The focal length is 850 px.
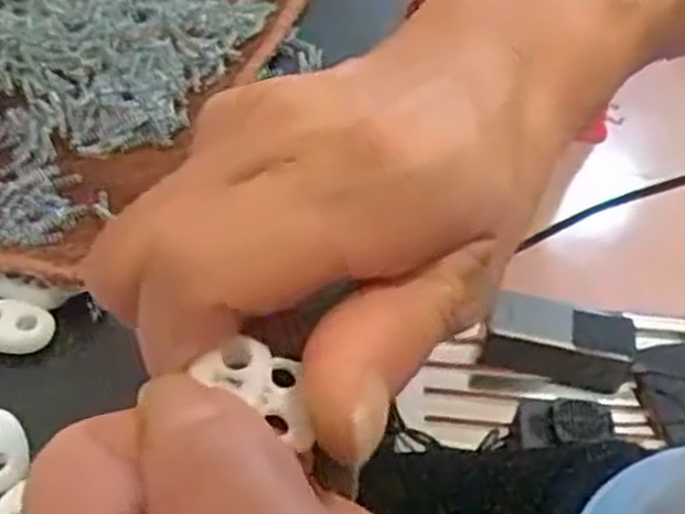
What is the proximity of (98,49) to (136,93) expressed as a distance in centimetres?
2.9

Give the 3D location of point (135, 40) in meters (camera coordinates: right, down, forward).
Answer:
(-0.078, -0.082, 0.321)

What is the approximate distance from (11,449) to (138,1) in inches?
7.79

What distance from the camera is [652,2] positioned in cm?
23.1

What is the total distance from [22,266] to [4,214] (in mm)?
30

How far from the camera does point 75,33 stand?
32.1 centimetres

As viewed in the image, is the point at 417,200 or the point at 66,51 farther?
the point at 66,51

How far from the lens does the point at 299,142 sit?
0.16m

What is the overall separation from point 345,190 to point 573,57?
0.10 m

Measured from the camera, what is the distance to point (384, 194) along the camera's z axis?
0.16 metres

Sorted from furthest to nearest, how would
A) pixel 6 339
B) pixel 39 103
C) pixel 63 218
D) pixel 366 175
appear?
pixel 39 103, pixel 63 218, pixel 6 339, pixel 366 175

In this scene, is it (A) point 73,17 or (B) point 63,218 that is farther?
(A) point 73,17

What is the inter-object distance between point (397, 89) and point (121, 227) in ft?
0.22

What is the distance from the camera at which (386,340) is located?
0.524 ft

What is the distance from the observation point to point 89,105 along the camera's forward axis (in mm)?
296

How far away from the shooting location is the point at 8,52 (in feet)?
1.02

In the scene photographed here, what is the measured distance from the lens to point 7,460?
203mm

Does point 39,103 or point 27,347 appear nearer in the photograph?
point 27,347

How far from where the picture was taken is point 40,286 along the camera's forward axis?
0.24m

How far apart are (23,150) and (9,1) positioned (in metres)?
0.09

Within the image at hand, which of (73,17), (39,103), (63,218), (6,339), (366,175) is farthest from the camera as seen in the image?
(73,17)

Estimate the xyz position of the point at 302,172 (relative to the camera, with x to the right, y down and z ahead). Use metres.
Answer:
(-0.007, -0.016, 0.160)

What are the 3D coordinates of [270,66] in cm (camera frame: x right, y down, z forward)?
(-2.7, -7.2, 32.3)
